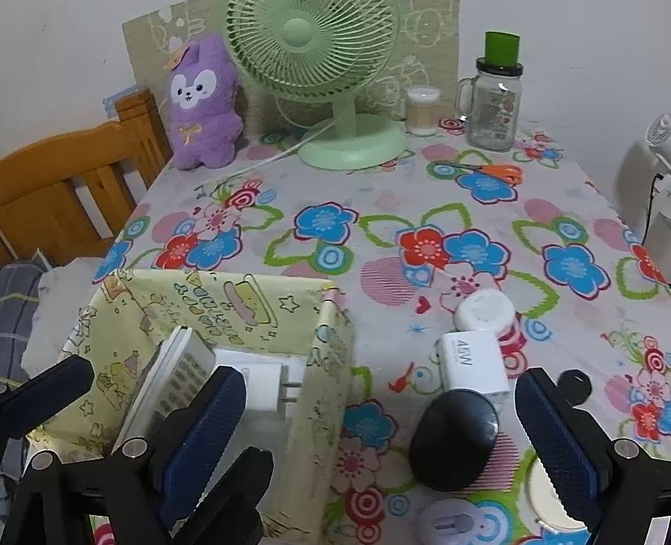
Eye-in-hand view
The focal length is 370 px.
In this image, the depth of the spot at (x=516, y=100) is roughly 17.9 inches.
The depth of the spot at (x=183, y=152) is 22.1 inches.
Measured from the camera, the spot at (x=501, y=74) is 16.8 inches away.
Measured in 3D, the distance from the spot at (x=103, y=273) to the spot at (x=268, y=82) is 13.1 inches.
Judging by eye, the spot at (x=533, y=90) is 22.2 inches from the camera.
